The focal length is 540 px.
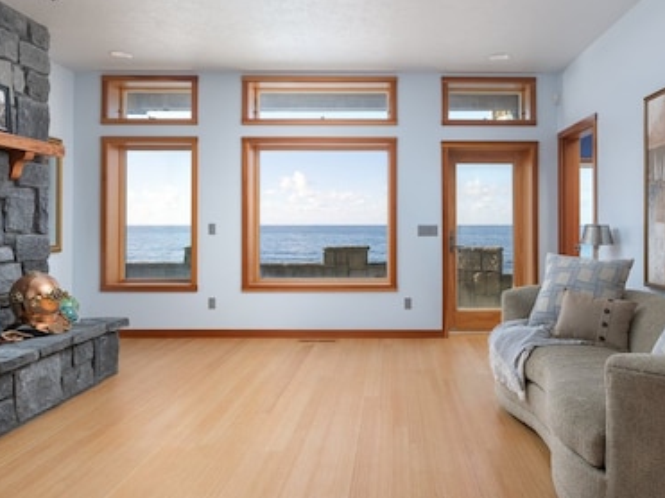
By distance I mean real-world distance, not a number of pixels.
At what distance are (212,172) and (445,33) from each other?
9.22 feet

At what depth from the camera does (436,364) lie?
463 cm

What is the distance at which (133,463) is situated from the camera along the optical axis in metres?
2.82

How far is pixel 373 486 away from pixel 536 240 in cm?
386

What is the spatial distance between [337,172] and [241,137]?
111cm

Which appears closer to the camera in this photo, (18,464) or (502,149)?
(18,464)

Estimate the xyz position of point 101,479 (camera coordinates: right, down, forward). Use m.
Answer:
(-1.06, 1.07, 2.66)

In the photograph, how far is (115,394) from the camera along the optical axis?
3.99m

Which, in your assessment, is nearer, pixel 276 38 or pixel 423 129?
pixel 276 38

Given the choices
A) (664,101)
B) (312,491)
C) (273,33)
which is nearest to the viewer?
(312,491)

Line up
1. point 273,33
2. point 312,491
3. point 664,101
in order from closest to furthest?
point 312,491, point 664,101, point 273,33

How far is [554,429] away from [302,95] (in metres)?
4.52

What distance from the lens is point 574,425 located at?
2.03m

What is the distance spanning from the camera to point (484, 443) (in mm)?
2916

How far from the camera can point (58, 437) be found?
10.5 ft

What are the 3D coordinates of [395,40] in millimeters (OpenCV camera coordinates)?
(543, -1775, 4534)

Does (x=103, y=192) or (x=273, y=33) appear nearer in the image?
(x=273, y=33)

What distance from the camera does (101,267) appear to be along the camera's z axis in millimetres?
5958

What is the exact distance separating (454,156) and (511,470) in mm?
3809

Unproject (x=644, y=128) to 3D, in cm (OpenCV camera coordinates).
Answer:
(212, -82, 350)

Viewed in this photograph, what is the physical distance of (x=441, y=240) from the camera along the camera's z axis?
18.6ft

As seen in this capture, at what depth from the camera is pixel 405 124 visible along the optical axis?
564 cm

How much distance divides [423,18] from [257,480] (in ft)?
10.9
